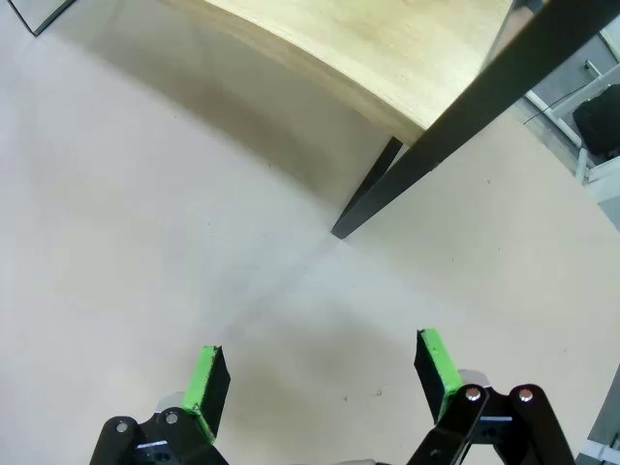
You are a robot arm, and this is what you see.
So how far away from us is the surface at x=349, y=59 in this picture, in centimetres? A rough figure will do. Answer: I'd say 11cm.
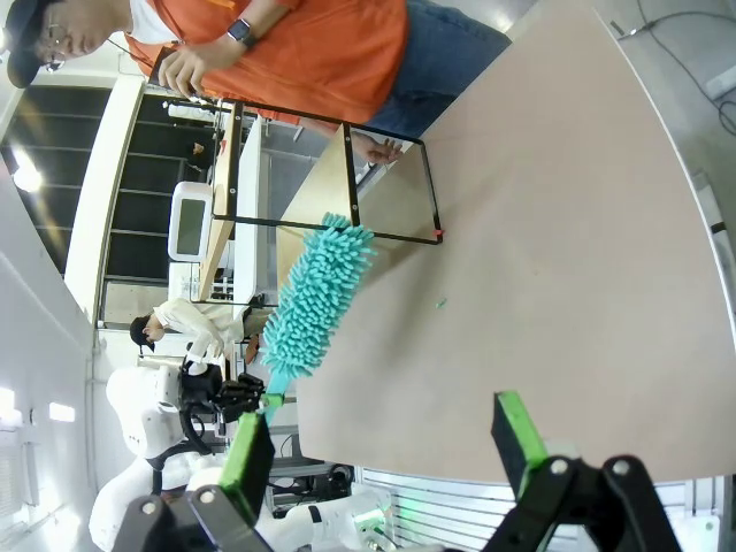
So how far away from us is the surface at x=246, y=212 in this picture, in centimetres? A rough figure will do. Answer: I'd say 226cm.
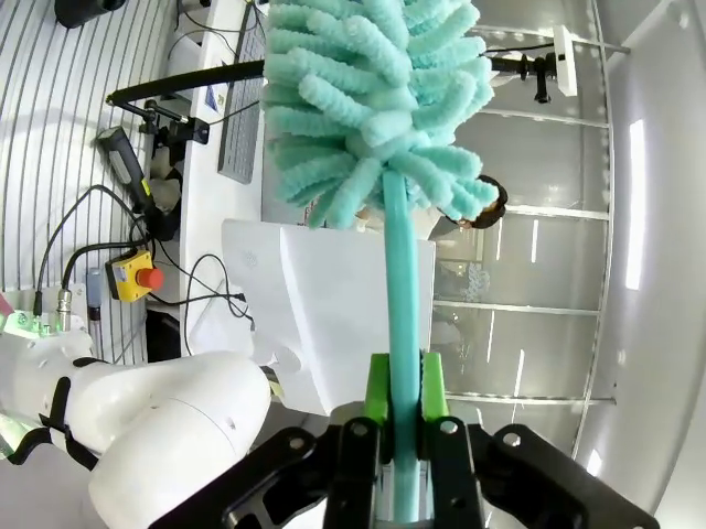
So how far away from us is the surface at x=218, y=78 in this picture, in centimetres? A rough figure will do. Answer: I'd say 44cm.
